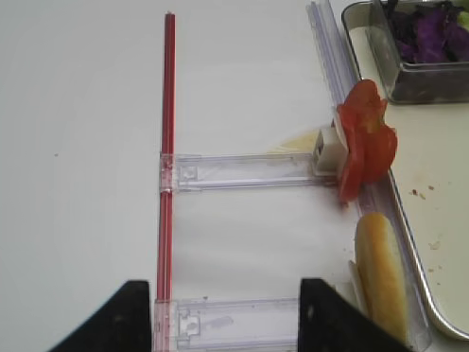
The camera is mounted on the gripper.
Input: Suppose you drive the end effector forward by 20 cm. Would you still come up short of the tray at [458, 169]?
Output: Yes
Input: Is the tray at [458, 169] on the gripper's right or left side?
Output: right
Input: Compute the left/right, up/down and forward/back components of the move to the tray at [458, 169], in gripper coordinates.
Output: Right: 20.7 cm, then down: 4.9 cm, then forward: 28.4 cm
